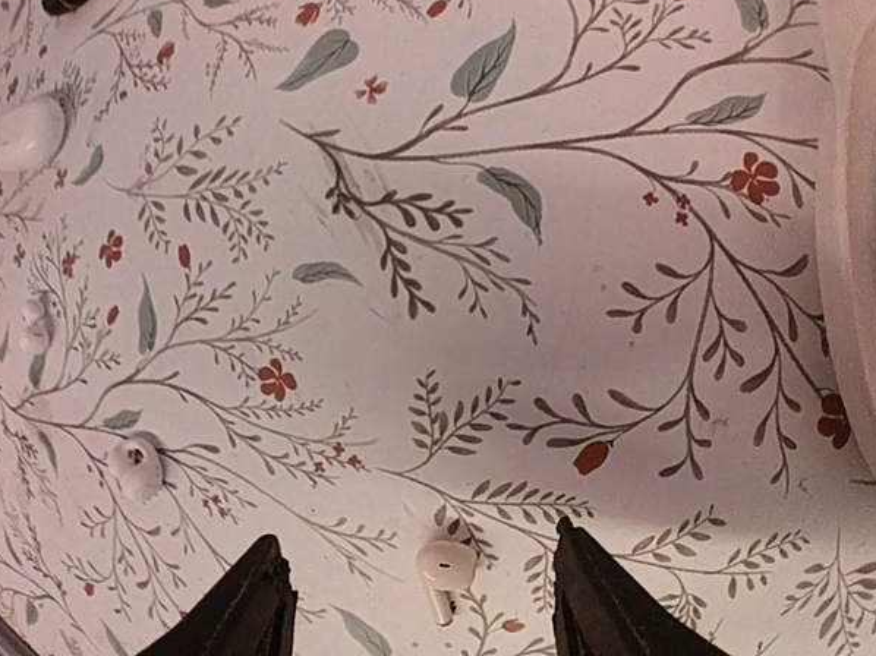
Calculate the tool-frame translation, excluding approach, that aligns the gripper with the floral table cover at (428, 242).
0.1 inches right, 1.6 inches up
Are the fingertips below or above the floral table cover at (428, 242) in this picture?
below
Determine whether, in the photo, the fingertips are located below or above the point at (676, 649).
above
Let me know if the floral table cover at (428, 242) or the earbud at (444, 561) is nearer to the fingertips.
earbud
